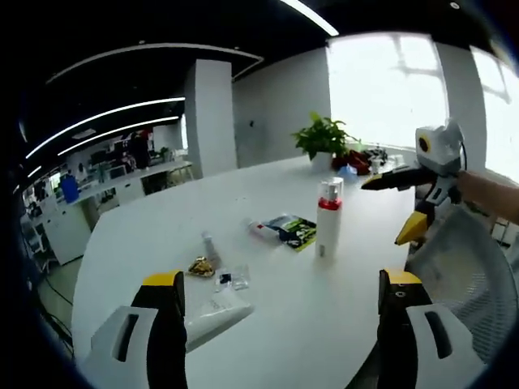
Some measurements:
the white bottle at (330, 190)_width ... 0.042 metres
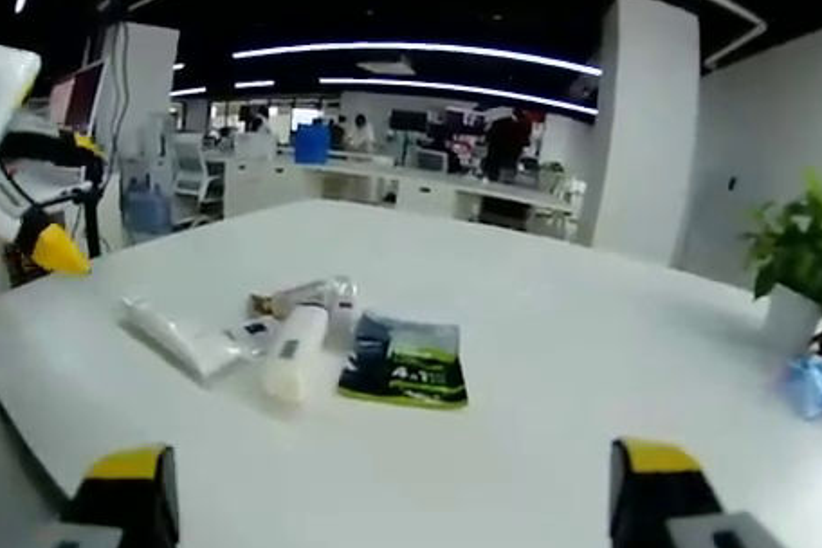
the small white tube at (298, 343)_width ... 0.038 metres
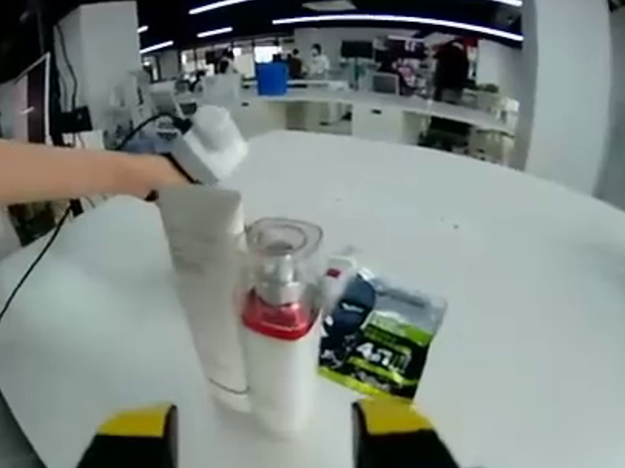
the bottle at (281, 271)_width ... 0.041 metres
